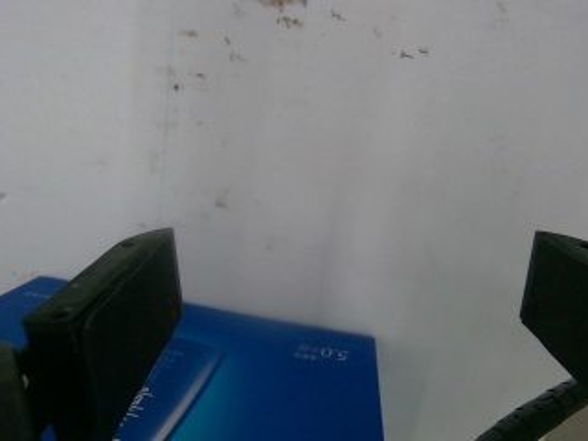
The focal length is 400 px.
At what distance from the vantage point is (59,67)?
0.825 ft

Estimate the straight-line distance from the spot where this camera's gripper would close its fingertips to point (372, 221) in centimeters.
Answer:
14.4

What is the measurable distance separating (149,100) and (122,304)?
20.9 cm

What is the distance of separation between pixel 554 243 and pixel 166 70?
0.23 metres

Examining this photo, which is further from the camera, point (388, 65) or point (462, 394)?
point (462, 394)

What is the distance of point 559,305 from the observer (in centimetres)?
7.9

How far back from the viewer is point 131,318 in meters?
0.07

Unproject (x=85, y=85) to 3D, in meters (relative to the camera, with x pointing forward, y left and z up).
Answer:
(0.253, 0.130, 0.084)

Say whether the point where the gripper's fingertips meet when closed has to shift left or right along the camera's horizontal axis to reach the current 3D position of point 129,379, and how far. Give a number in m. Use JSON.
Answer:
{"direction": "left", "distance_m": 0.044}

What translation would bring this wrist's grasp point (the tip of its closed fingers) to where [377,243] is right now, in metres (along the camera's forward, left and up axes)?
(0.143, -0.040, -0.007)

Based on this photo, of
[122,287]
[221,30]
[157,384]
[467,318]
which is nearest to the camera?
[122,287]

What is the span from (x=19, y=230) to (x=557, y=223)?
36.0 centimetres

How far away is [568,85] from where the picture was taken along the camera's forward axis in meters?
0.22

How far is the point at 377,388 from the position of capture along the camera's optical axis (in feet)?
0.74

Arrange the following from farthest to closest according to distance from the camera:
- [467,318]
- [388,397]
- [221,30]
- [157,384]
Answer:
1. [388,397]
2. [467,318]
3. [221,30]
4. [157,384]

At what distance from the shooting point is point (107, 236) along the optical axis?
28.0 centimetres

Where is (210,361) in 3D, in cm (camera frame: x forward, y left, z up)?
(23.0, 4.8, -8.0)

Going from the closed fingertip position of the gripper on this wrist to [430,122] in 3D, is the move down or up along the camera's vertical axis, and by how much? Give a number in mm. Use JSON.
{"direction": "up", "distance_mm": 66}

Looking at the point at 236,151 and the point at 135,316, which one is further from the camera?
the point at 236,151

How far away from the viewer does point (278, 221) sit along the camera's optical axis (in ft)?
0.85

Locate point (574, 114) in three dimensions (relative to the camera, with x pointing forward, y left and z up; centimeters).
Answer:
(22.1, -16.1, 6.1)

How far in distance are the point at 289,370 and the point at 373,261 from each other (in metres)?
0.09

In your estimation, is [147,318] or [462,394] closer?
[147,318]

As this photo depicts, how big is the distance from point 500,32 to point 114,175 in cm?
24.9

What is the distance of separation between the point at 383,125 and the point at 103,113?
175 millimetres

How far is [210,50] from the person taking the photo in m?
0.24

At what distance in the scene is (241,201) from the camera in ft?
0.85
